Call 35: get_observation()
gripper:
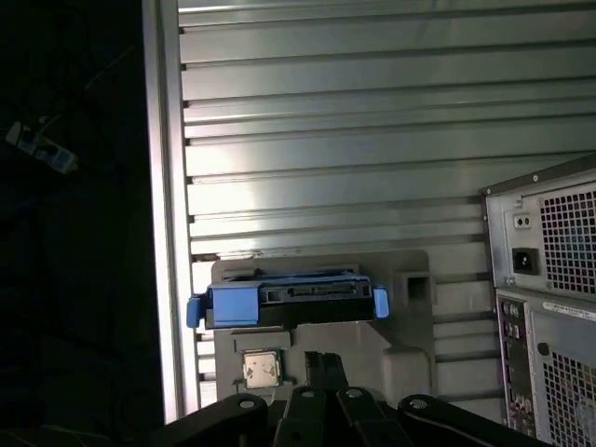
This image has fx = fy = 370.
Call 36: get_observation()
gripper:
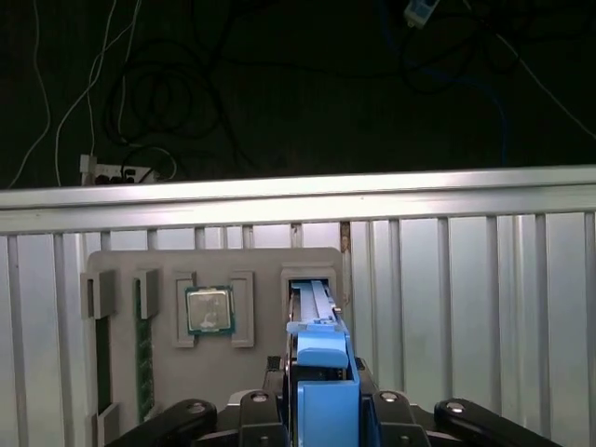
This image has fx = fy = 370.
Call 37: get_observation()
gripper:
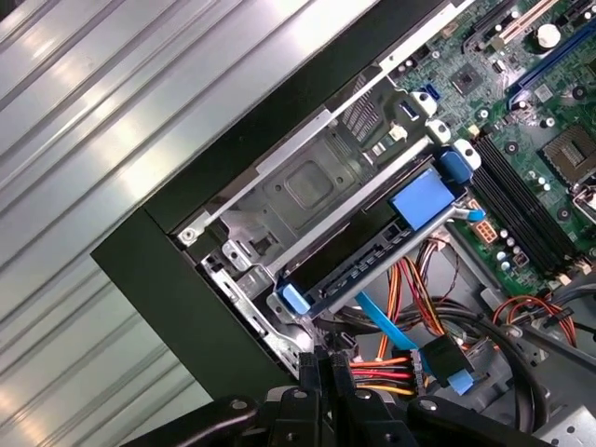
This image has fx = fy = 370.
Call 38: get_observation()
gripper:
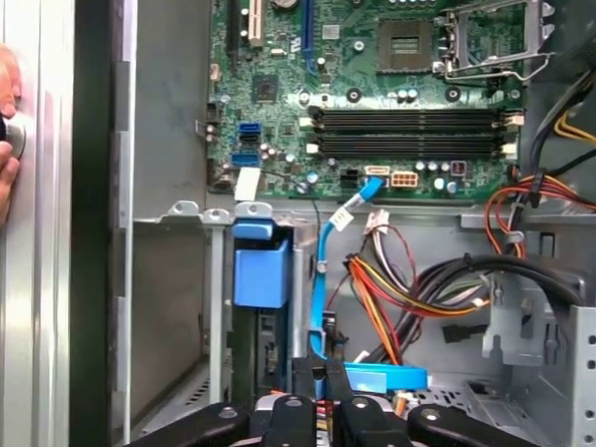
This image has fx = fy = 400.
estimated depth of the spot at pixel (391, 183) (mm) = 309
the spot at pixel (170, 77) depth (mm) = 269
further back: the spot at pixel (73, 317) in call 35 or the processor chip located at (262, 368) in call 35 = spot at pixel (73, 317) in call 35
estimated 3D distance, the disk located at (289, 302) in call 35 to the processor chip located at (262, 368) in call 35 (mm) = 159
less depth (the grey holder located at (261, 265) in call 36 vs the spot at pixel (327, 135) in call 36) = grey holder located at (261, 265) in call 36
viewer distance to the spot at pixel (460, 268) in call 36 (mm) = 299
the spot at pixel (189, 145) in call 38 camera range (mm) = 304
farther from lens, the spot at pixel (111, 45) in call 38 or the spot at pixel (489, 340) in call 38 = spot at pixel (489, 340) in call 38
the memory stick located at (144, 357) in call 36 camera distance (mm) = 284
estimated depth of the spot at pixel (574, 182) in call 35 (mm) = 265
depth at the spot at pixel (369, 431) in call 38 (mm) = 95
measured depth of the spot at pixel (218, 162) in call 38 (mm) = 329
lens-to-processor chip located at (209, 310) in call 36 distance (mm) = 282
